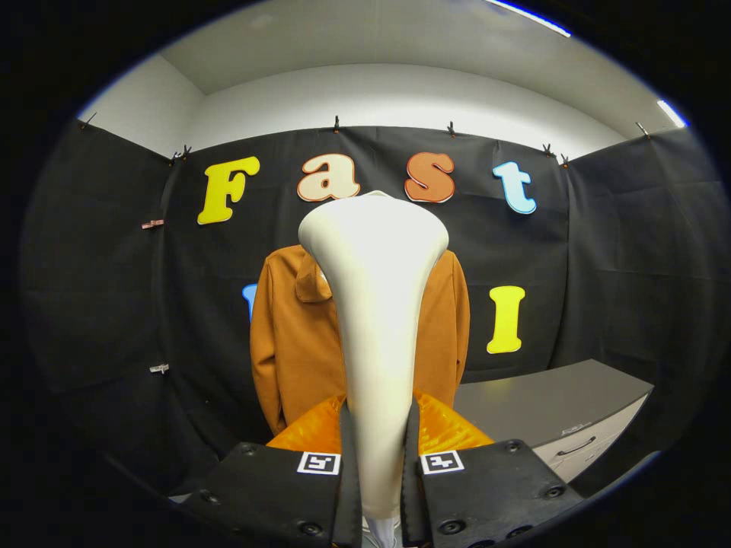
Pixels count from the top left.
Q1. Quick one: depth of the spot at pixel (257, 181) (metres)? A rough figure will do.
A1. The camera sees the spot at pixel (257, 181) at a depth of 0.86 m.

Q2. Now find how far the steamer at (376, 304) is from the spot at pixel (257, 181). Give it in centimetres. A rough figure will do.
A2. The estimated distance from the steamer at (376, 304) to the spot at pixel (257, 181) is 97 cm.

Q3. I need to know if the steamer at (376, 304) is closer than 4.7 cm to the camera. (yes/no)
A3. No.

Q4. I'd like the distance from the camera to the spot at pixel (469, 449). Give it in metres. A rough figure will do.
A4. The depth of the spot at pixel (469, 449) is 0.06 m.

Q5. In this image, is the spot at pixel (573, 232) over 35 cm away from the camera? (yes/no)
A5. Yes.

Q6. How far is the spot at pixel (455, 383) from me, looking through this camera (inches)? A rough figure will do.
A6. Looking through the camera, the spot at pixel (455, 383) is about 17 in away.

